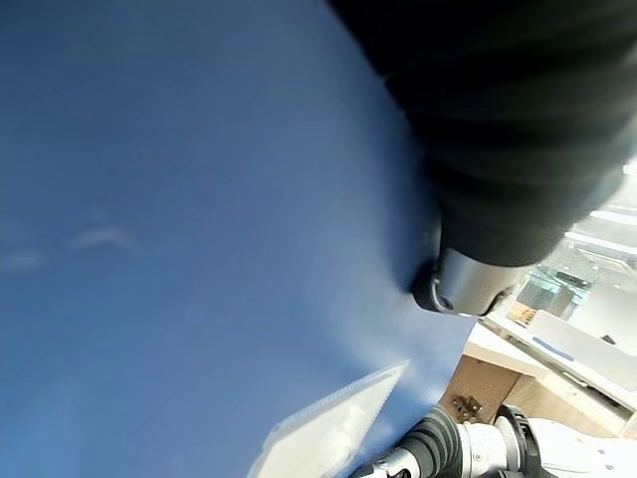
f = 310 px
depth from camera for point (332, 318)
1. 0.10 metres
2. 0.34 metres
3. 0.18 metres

1

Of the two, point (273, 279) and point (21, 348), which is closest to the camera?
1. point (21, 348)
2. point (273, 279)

1

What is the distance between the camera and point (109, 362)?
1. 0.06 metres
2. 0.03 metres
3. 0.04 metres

1

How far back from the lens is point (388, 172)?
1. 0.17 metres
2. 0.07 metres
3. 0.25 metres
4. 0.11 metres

2

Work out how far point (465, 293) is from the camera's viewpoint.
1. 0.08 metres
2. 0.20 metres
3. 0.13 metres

1

